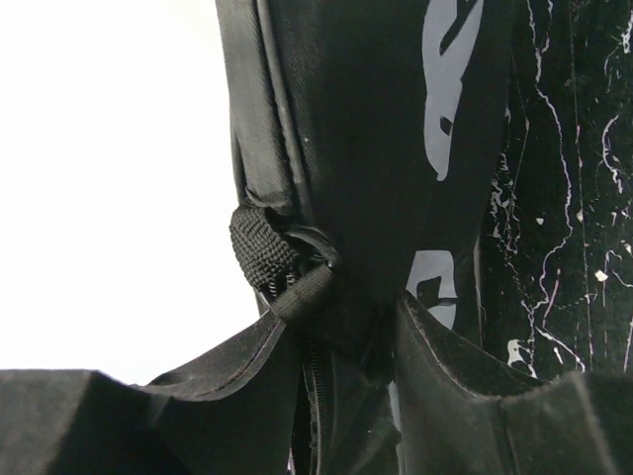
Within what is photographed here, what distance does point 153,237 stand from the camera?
742 mm

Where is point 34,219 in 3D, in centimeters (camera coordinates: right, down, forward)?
(-42.3, -2.7, 67.5)

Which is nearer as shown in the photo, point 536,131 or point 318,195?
point 318,195

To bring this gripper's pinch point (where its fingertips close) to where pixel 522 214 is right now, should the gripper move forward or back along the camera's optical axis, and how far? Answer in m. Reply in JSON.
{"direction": "forward", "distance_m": 0.122}

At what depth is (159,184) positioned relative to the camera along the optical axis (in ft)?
2.426

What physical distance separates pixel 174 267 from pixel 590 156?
0.670 meters

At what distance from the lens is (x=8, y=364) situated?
0.671 meters

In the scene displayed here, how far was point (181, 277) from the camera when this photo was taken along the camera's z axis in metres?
0.762

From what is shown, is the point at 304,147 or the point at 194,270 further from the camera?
the point at 194,270

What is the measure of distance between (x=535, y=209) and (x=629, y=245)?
6.0 cm

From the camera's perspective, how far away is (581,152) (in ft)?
0.753

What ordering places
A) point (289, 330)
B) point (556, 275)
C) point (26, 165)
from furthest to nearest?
1. point (26, 165)
2. point (556, 275)
3. point (289, 330)

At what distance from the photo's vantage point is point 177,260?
759 mm

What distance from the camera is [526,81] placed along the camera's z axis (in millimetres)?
252

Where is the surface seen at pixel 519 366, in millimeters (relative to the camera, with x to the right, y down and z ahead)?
(147, 93, 295)

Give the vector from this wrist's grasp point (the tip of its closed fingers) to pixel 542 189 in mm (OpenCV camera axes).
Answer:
(130, -51, 107)

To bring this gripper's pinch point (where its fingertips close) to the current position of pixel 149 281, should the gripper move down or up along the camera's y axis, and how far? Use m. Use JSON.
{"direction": "down", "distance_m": 0.053}

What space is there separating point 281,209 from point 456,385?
0.071m

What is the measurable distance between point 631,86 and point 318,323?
0.203 meters

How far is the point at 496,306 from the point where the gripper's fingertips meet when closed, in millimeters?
201

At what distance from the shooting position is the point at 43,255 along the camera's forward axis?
0.682 metres

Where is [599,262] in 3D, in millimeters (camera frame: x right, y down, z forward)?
(162, 14, 230)

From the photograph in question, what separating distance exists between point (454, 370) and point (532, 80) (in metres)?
0.234

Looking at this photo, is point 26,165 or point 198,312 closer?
point 26,165

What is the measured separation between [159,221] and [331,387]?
669mm

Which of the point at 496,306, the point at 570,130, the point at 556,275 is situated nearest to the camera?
the point at 570,130

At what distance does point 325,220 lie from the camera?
0.410 ft
